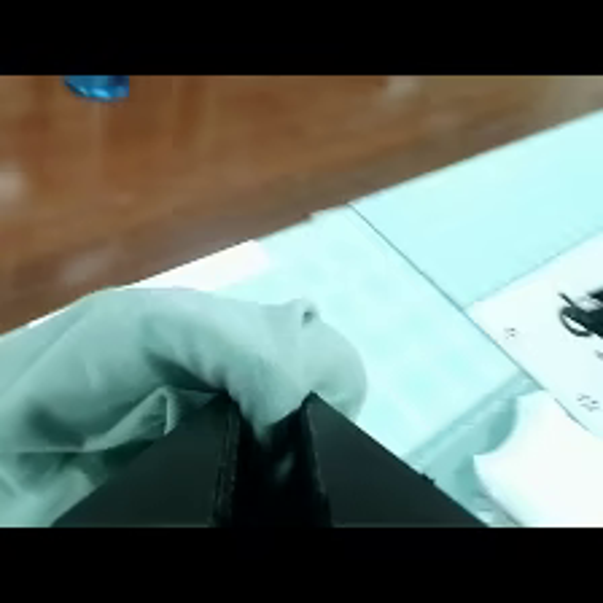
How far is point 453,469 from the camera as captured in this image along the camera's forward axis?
2.466 ft

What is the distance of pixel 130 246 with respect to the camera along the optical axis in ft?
2.773

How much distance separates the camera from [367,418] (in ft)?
2.512

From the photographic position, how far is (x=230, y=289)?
0.846 metres

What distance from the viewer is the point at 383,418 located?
772 mm

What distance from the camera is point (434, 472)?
742 millimetres
